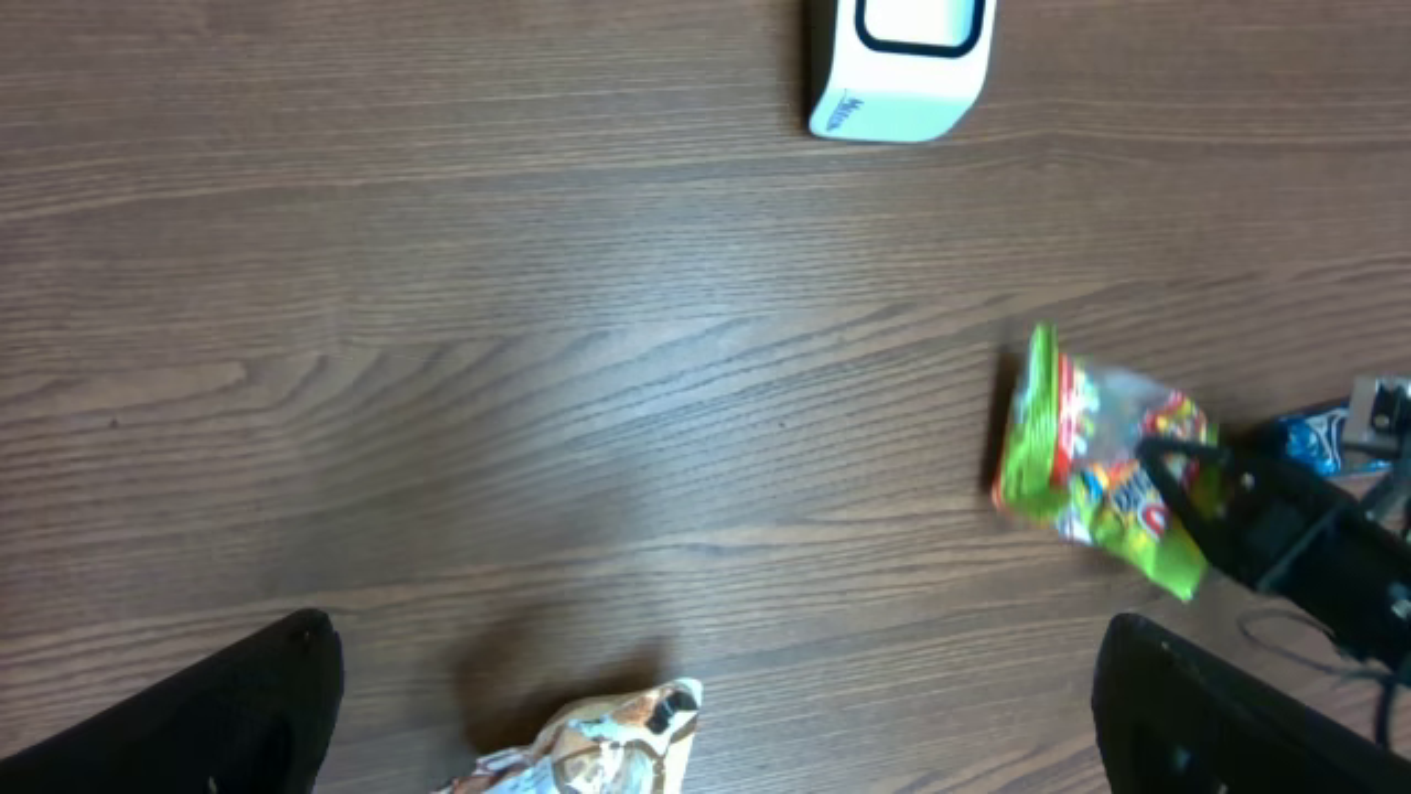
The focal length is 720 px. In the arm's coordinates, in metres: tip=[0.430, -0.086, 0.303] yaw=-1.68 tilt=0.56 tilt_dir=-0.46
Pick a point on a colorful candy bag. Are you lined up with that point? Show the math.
Colorful candy bag: at (1074, 484)
Going straight down, the gripper lands at: (589, 494)
Offset right in the image ≈ 0.293 m
Offset up in the image ≈ 0.005 m
Image right, in the arm's axes = (cos(yaw), sin(yaw)) = (cos(-1.68), sin(-1.68)) = (-0.109, -0.994)
Image up, in the arm's axes = (-sin(yaw), cos(yaw)) = (0.994, -0.109)
Move = offset right × image right + offset up × image up = 0.293 × (-0.109, -0.994) + 0.005 × (0.994, -0.109) = (-0.027, -0.292) m
New position = tip + move = (0.430, -0.086) + (-0.027, -0.292) = (0.403, -0.378) m
Length of the move = √((-0.027)² + (-0.292)²) = 0.293 m
Lined up (within 0.02 m)? 0.293 ≥ 0.02, so no
